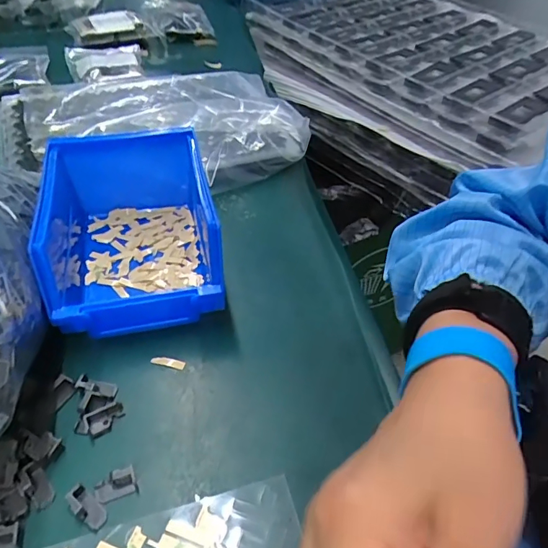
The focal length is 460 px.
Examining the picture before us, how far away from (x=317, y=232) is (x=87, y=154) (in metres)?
0.18

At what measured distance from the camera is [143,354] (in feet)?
0.96

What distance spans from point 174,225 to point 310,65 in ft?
1.24

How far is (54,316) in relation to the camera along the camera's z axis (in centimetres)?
26.6

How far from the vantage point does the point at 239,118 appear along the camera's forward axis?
44.0 centimetres

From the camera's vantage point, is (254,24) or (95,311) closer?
(95,311)

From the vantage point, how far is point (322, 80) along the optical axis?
62.1 cm

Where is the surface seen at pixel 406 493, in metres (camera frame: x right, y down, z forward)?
(0.040, 0.067, 0.140)

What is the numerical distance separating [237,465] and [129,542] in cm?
6.3

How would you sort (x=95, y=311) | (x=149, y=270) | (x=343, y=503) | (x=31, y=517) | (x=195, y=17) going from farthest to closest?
1. (x=195, y=17)
2. (x=149, y=270)
3. (x=95, y=311)
4. (x=31, y=517)
5. (x=343, y=503)

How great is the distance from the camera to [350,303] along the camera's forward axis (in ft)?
1.06

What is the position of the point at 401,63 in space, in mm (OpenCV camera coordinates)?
(159, -262, 570)

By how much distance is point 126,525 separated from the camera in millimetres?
227

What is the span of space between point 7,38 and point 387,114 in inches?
21.06

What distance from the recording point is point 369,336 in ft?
1.00

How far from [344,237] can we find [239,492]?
495 millimetres

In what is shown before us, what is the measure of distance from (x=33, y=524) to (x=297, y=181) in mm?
310

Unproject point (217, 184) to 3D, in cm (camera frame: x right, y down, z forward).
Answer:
(-5.1, -8.0, 40.9)

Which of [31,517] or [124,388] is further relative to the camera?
[124,388]

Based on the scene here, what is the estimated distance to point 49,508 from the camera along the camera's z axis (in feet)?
0.76

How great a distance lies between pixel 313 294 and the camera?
1.102 ft

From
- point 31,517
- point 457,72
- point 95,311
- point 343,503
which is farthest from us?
point 457,72

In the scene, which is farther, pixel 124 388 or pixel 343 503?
pixel 124 388
